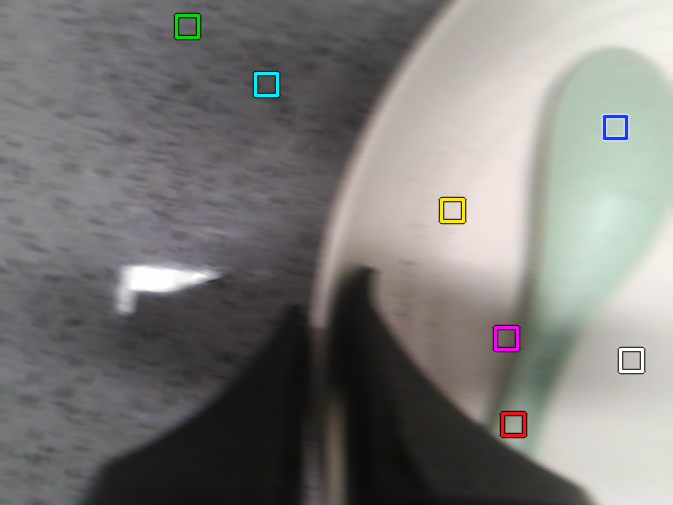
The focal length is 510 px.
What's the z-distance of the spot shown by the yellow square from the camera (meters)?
Its depth is about 0.156m.
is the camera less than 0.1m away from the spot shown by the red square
no
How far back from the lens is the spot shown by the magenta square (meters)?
The depth is 0.165m.
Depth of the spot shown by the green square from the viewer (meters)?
The depth is 0.144m.
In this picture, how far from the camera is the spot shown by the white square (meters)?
I'd say 0.163m.
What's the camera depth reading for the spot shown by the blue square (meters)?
It's about 0.158m away.
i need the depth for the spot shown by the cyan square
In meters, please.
0.150m or so.
